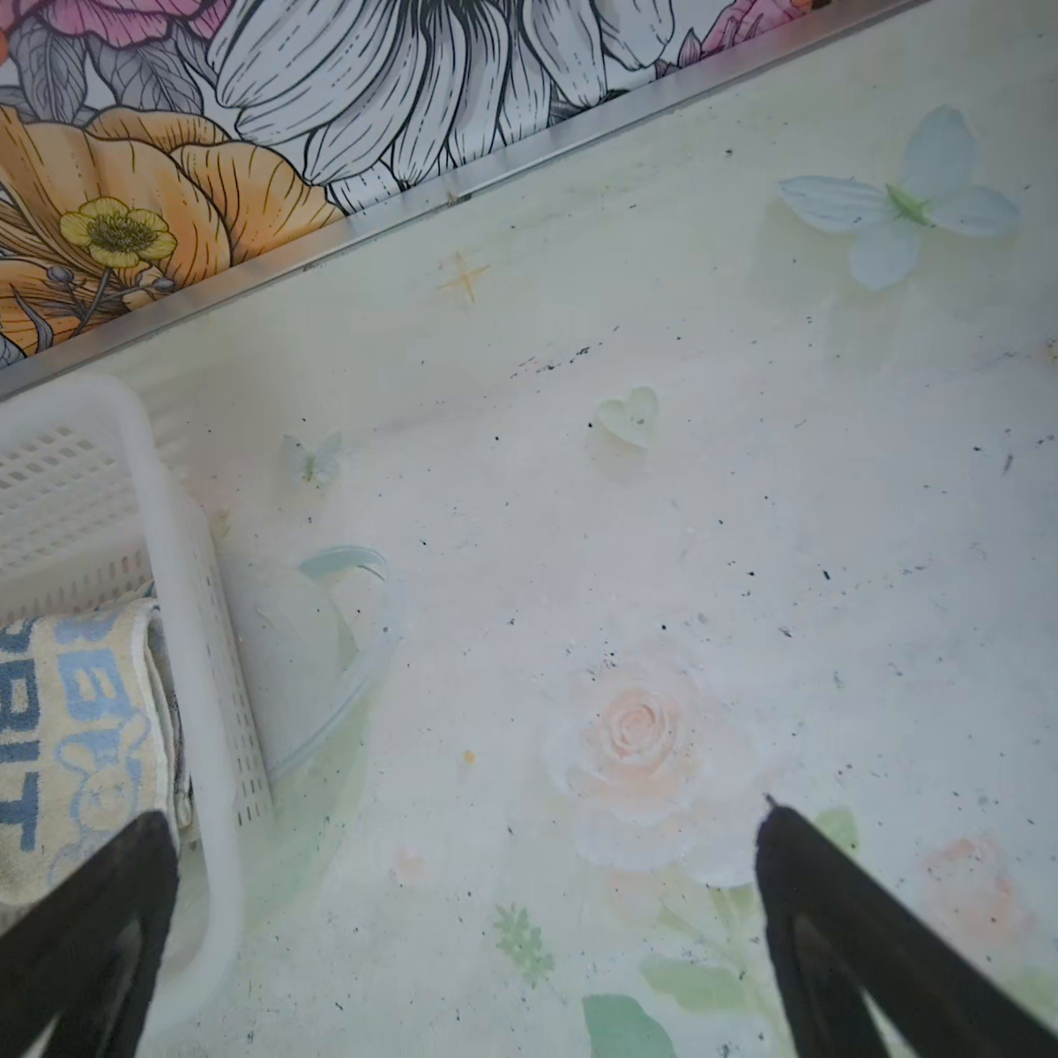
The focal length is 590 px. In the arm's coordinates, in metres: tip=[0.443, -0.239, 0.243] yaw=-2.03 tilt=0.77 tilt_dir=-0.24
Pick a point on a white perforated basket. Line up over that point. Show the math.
White perforated basket: at (28, 512)
Where the gripper would land: (554, 742)
Offset right in the image ≈ -0.292 m
Offset up in the image ≈ 0.120 m
Image right, in the arm's axes = (cos(yaw), sin(yaw)) = (cos(-2.03), sin(-2.03)) = (-0.443, -0.896)
Image up, in the arm's axes = (-sin(yaw), cos(yaw)) = (0.896, -0.443)
Move = offset right × image right + offset up × image up = -0.292 × (-0.443, -0.896) + 0.120 × (0.896, -0.443) = (0.237, 0.208) m
New position = tip + move = (0.443, -0.239) + (0.237, 0.208) = (0.680, -0.031) m
Length of the move = √(0.237² + 0.208²) = 0.315 m
Lined up before the move (within 0.02 m)? 0.315 ≥ 0.02, so no
